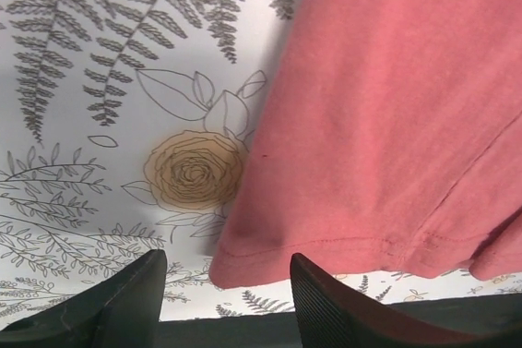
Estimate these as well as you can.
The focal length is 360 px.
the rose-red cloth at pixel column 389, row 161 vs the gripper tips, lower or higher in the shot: higher
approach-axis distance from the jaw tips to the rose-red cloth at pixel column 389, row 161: 2.6 centimetres
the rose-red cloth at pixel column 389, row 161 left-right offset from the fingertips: 6.5 centimetres to the right
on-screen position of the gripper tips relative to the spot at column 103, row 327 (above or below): above
